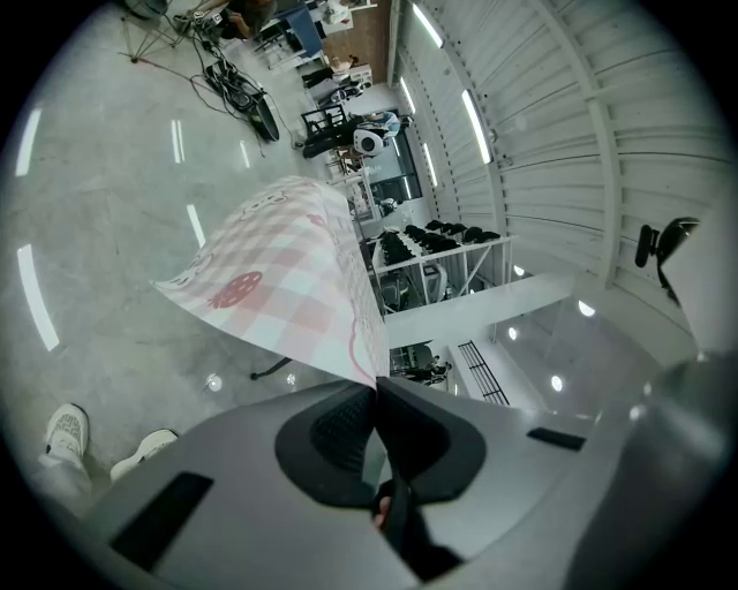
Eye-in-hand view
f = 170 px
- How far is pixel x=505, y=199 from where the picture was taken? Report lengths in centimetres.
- Around 230.4 centimetres.
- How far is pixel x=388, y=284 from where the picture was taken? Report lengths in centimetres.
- Around 157.8 centimetres.
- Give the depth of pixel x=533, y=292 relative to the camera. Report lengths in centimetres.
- Around 129.6 centimetres.
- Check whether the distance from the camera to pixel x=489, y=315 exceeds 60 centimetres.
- Yes.
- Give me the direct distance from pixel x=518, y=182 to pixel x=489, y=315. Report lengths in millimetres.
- Around 2269 millimetres.
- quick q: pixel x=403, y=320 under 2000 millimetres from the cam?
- Yes.
